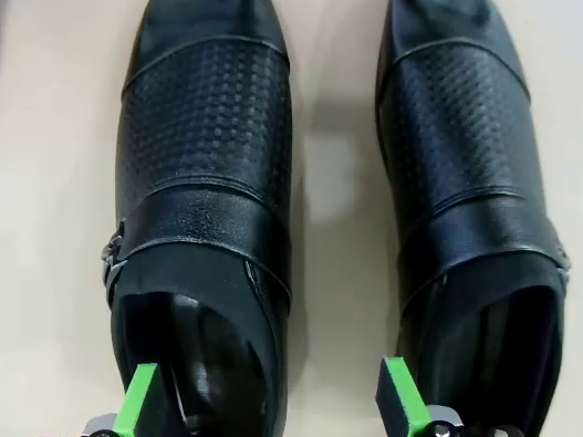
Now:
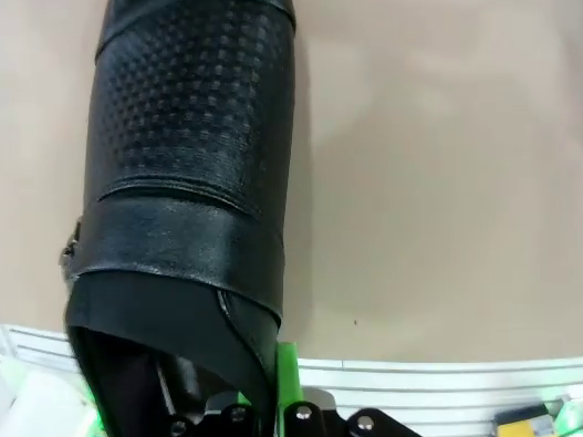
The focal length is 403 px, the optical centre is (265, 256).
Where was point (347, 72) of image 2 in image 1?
[88, 348]
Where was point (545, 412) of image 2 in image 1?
out of view
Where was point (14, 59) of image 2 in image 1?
out of view
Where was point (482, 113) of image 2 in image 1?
hidden
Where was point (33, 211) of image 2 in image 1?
out of view
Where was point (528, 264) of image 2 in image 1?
out of view
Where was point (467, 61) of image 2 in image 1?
hidden
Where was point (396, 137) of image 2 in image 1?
[122, 388]
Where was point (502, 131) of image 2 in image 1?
hidden
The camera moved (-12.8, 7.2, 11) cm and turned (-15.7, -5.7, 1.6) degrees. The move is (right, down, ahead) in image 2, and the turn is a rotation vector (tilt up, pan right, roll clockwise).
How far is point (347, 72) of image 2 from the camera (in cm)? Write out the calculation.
In image 1: (88, 348)
Lens distortion: too large to triangulate
Depth by eye ~ 15.7 cm
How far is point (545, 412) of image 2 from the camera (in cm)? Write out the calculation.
In image 1: out of view, so can't triangulate
Depth by eye ~ 38.5 cm
